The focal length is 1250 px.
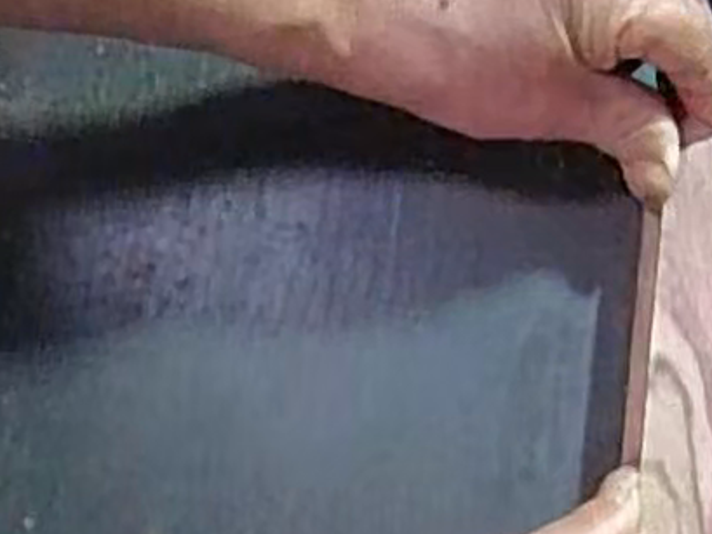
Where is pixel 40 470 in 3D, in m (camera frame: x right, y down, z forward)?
(-0.101, 0.066, 0.430)

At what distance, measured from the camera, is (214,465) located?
0.426 m

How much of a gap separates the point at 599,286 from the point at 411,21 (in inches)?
4.54

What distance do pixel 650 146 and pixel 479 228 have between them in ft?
0.222

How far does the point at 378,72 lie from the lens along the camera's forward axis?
0.370 metres

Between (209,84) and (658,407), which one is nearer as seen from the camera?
(658,407)

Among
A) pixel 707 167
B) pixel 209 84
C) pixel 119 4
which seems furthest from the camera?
pixel 209 84

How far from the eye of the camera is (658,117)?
0.385m

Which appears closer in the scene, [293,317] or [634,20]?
[634,20]

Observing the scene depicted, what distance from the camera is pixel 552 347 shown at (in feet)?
1.358

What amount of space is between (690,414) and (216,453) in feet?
0.509

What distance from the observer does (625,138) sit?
0.386 meters

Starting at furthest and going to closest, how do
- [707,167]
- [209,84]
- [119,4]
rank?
1. [209,84]
2. [707,167]
3. [119,4]

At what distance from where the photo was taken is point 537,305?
1.367 ft

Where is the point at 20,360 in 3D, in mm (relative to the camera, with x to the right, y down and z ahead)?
(-109, 30, 436)

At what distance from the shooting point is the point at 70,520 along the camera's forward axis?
0.427 metres

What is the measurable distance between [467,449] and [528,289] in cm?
5.6

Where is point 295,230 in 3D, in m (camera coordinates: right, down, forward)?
(-0.020, -0.013, 0.435)

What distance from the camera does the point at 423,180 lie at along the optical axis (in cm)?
43.6

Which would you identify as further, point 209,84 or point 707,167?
point 209,84

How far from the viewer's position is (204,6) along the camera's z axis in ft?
1.153

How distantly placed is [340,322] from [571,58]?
0.123 m

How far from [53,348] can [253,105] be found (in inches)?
4.18
